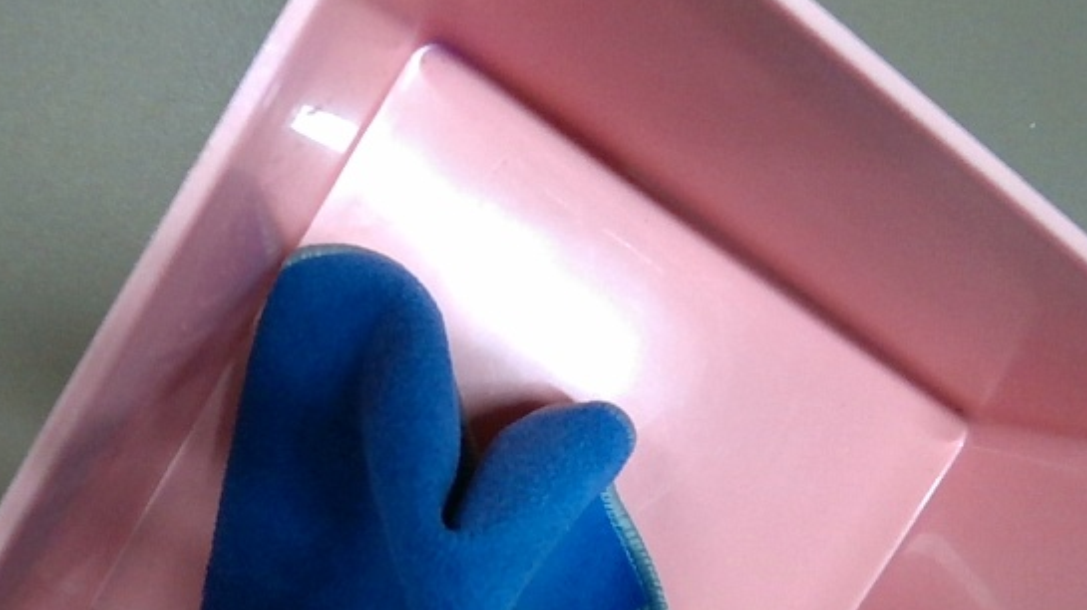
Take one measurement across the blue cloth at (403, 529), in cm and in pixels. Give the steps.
Real size ≈ 11.4 cm
Edges: (222, 504), (649, 565)
Size in the image = sqrt((649 - 222)^2 + (565 - 504)^2) = 431 px
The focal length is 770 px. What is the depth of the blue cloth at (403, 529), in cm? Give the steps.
Depth = focal length * real size / size in the image = 770 * 11.4 / 431 = 20.4 cm
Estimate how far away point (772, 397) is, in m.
0.24
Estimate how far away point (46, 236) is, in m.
0.20
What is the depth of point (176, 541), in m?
0.22
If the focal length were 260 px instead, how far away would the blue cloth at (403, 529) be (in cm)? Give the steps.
Depth = focal length * real size / size in the image = 260 * 11.4 / 431 = 6.9 cm
